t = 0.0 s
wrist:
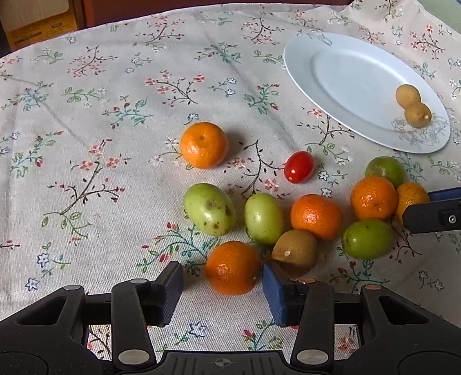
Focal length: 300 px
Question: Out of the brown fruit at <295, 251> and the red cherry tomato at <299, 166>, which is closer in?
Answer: The brown fruit

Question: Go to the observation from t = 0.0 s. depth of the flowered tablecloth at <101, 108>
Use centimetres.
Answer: 24.3 cm

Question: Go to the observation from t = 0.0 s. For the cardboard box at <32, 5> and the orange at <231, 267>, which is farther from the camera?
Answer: The cardboard box

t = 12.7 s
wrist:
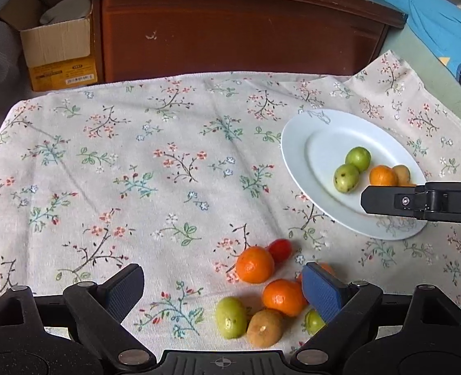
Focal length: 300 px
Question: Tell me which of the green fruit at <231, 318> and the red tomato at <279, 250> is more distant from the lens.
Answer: The red tomato

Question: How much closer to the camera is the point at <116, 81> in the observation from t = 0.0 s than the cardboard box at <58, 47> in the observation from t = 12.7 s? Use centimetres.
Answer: 14.9 cm

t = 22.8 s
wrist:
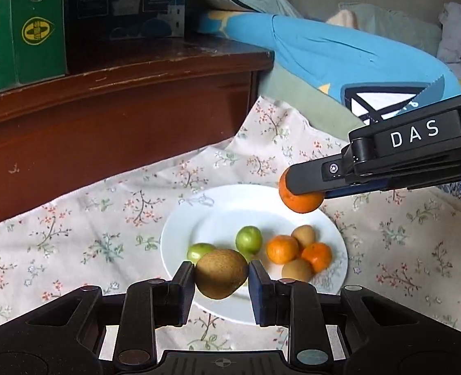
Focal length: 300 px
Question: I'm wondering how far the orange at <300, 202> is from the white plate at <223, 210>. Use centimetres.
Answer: 20.2 cm

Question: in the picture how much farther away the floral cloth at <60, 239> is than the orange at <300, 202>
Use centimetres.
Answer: 13.3 cm

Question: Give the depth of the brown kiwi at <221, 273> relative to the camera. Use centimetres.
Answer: 14.2 cm

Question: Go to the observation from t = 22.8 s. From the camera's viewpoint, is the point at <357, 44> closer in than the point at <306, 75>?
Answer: Yes

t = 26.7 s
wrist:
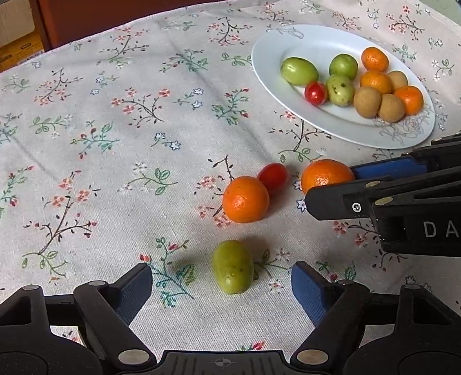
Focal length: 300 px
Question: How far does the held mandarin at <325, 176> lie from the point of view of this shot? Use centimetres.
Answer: 16.8 cm

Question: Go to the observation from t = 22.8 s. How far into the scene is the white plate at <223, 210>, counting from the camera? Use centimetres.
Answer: 37.9 cm

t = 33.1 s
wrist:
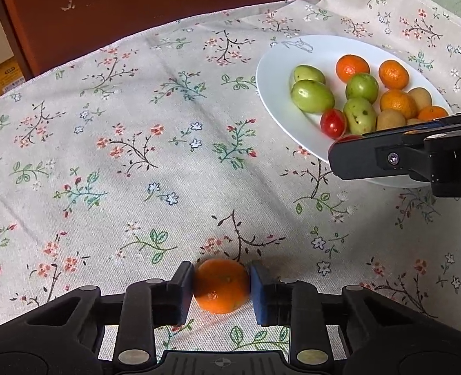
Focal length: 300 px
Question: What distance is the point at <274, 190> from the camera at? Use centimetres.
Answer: 20.5 cm

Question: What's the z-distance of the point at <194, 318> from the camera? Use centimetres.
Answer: 15.6 cm

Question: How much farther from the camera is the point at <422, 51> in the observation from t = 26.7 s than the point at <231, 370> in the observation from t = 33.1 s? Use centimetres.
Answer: 28.0 cm

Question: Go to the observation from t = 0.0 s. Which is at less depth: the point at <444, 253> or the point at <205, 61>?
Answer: The point at <444, 253>

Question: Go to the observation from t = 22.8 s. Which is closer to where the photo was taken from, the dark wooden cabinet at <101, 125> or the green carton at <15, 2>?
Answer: The green carton

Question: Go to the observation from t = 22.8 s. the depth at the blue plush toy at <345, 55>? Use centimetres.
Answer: 35.2 cm

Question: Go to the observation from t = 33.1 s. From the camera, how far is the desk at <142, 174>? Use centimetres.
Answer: 20.9 cm

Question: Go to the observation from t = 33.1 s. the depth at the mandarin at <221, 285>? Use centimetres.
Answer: 13.7 cm

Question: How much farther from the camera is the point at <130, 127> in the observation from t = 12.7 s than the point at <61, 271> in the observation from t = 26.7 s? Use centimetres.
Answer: 16.4 cm

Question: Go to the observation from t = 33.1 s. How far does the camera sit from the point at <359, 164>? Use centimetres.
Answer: 13.0 cm

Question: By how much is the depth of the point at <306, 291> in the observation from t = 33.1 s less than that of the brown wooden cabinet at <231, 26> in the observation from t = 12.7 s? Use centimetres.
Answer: 27.4 cm

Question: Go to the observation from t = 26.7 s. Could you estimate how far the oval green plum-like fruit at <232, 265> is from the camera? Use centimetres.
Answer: 16.2 cm

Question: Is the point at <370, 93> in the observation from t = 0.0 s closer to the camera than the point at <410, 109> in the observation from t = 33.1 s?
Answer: No

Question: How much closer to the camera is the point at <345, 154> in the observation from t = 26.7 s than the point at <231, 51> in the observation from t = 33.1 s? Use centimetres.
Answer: 5.7 cm

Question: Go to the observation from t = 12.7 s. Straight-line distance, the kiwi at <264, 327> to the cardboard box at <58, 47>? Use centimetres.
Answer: 50.7 cm

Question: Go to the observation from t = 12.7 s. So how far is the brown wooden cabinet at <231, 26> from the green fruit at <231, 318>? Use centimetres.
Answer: 35.1 cm

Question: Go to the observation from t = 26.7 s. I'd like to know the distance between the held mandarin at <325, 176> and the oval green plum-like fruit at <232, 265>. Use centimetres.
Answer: 7.3 cm

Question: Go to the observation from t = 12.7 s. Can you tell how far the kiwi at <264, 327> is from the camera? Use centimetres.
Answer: 19.0 cm

